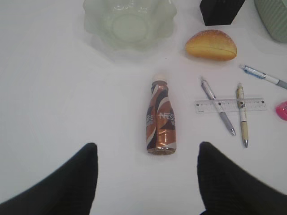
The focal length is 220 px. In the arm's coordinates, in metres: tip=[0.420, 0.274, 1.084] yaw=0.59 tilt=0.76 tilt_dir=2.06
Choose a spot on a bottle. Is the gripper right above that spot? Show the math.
Bottle: at (161, 118)
Going straight down, the gripper lands at: (129, 181)
Gap right in the image ≈ 0.054 m
Gap up in the image ≈ 0.109 m
Image right, in the arm's axes = (cos(yaw), sin(yaw)) = (cos(0.59), sin(0.59)) = (0.831, 0.556)
Image up, in the arm's axes = (-sin(yaw), cos(yaw)) = (-0.556, 0.831)
Move = gap right × image right + gap up × image up = 0.054 × (0.831, 0.556) + 0.109 × (-0.556, 0.831) = (-0.016, 0.121) m
Goal = tip + move = (0.420, 0.274) + (-0.016, 0.121) = (0.404, 0.395) m
Length of the move = √((-0.016)² + 0.121²) = 0.122 m
Lined up (within 0.02 m)? 0.122 ≥ 0.02, so no
